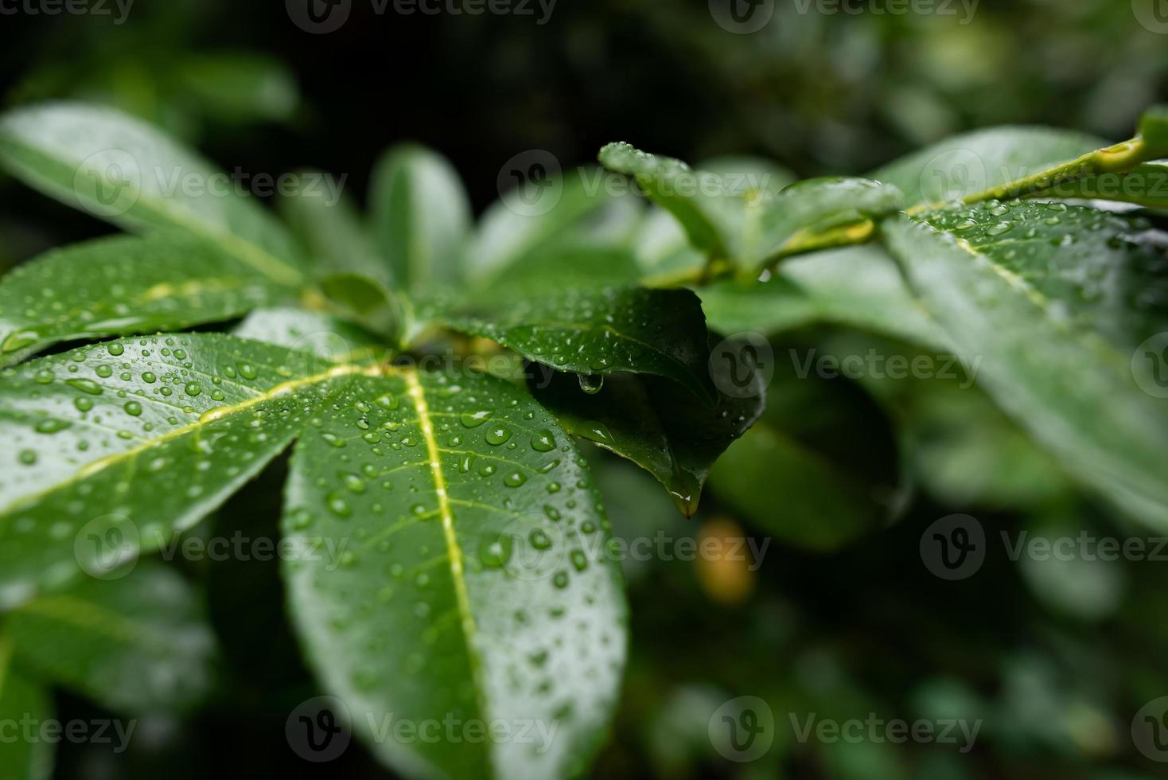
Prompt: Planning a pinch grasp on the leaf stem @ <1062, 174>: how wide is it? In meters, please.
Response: 0.004 m

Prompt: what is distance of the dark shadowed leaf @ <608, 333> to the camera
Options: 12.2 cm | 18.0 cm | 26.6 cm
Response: 18.0 cm

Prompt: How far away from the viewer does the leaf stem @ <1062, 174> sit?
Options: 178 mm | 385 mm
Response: 178 mm

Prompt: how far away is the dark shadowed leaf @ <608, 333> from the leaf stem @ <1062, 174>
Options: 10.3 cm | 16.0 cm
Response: 10.3 cm

